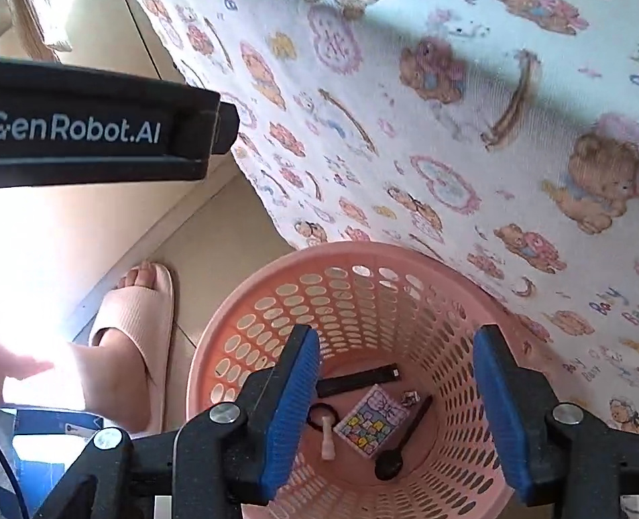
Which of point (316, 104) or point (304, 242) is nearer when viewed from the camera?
point (316, 104)

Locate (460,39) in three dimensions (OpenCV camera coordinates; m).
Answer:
(0.039, -0.065, 0.103)

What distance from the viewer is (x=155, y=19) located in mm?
240

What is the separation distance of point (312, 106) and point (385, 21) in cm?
7.8

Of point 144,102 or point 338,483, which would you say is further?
point 338,483

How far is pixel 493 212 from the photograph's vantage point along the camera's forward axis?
0.497ft

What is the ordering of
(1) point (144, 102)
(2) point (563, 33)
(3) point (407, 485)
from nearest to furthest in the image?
(1) point (144, 102)
(2) point (563, 33)
(3) point (407, 485)

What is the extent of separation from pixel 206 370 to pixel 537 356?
0.25m

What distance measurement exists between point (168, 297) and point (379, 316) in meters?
0.30

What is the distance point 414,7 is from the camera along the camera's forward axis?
4.45 inches

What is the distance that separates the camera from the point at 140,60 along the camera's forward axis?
375 mm

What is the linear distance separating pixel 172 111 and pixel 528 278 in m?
0.17

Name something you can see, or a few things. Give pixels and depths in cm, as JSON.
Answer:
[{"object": "part-filled pink basket", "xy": [237, 347], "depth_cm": 33.2}]

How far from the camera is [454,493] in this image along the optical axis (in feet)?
0.93

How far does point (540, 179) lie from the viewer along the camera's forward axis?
0.363 ft

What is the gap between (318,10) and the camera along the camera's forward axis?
0.13m

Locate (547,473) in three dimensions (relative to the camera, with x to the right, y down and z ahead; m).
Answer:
(0.038, 0.039, 0.057)

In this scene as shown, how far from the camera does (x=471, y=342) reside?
1.049 ft
